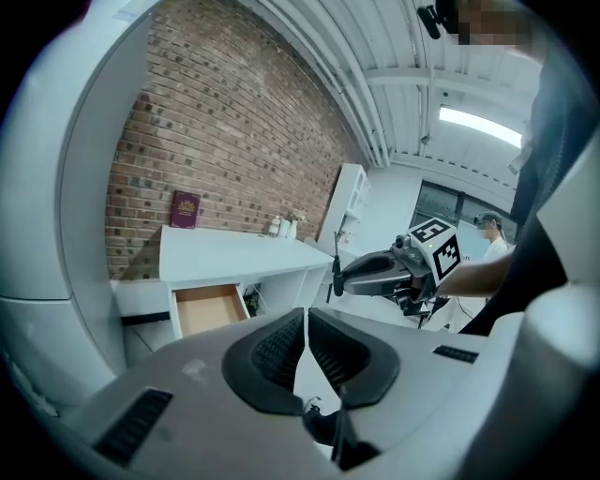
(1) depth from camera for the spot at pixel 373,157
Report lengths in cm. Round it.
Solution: 235cm
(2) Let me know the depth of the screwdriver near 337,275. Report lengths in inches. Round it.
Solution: 8in
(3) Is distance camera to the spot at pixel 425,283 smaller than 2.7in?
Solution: nope
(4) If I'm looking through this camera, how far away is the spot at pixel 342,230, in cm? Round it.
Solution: 237cm
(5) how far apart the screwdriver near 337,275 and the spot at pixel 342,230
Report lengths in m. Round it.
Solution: 2.26m
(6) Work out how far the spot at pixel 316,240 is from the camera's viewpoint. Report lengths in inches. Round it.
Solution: 80in
